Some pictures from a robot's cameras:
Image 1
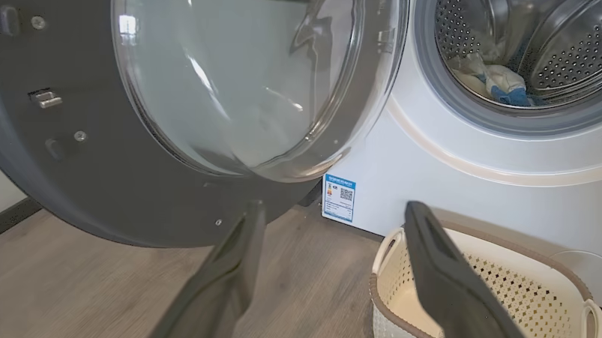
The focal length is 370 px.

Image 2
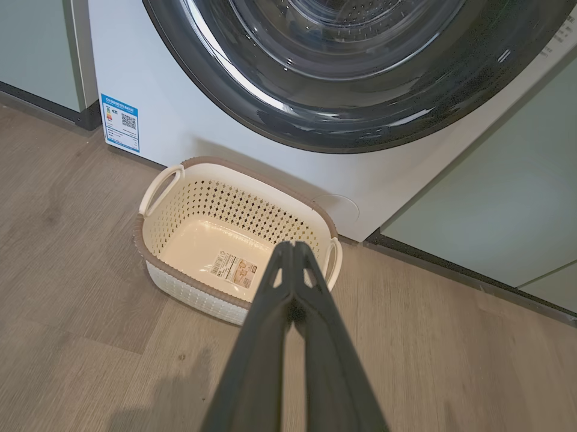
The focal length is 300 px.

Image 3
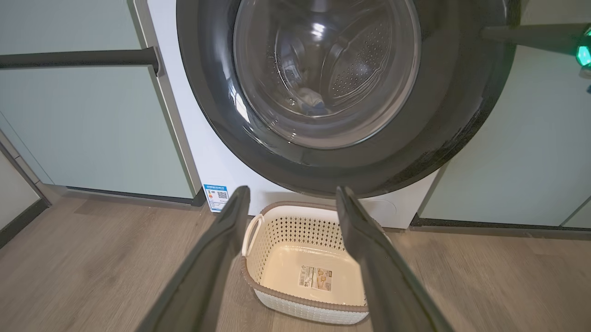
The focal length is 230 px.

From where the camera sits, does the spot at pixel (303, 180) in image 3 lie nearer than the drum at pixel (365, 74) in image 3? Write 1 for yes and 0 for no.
0
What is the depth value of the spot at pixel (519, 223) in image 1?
582 mm
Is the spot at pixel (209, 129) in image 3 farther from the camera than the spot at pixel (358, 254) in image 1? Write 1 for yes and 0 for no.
0
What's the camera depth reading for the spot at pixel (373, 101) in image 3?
426 mm
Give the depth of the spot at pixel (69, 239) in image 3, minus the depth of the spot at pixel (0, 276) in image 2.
221 mm
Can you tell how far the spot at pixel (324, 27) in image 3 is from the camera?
384 mm
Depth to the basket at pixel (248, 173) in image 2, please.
524 mm
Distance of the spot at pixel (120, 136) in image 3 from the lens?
551 mm
